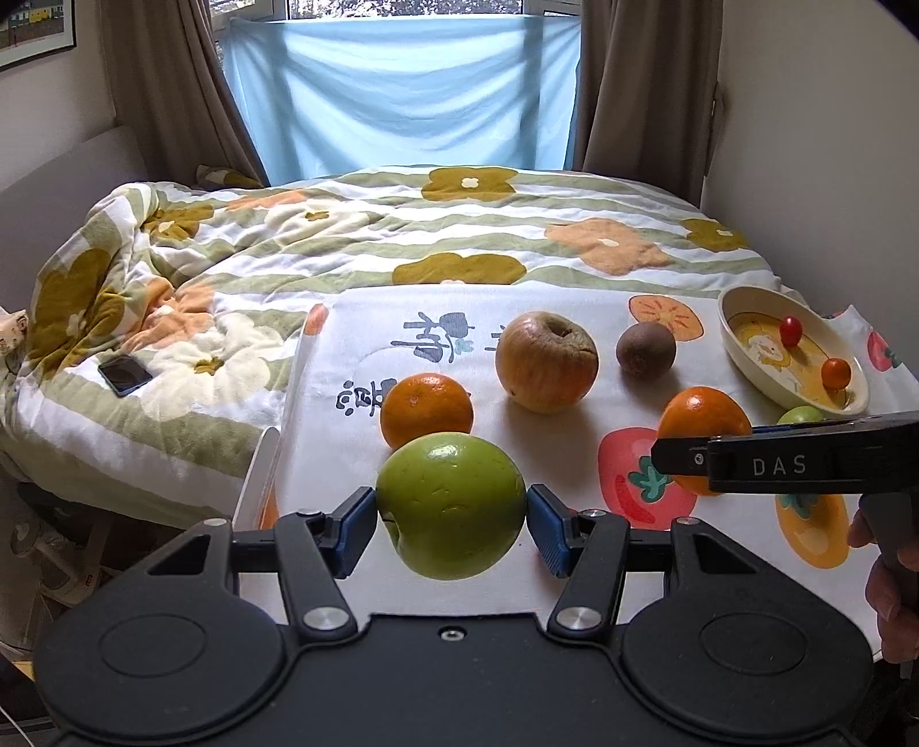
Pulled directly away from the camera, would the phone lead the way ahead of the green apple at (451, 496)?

yes

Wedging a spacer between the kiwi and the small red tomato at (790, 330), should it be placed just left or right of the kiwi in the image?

right

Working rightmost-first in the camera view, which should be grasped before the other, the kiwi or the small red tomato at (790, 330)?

the small red tomato

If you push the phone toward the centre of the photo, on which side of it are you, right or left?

left

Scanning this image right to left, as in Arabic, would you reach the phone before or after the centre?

after

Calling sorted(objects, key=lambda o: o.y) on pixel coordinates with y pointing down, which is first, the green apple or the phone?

the phone

